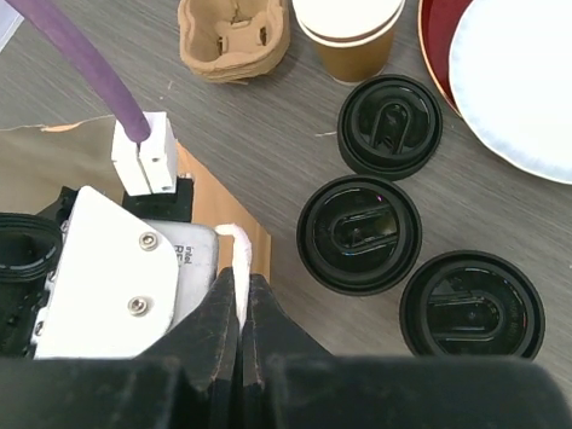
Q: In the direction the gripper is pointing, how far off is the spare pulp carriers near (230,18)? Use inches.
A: 15.5 inches
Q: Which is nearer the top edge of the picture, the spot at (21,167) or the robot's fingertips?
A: the spot at (21,167)
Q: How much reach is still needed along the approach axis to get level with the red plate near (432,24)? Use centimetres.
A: 35.6 centimetres
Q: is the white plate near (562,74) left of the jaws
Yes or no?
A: no
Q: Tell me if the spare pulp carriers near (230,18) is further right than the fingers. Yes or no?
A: no
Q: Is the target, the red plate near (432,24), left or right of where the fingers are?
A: right
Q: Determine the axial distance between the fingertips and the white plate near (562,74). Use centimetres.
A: 27.4 centimetres
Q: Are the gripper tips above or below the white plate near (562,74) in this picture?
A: below
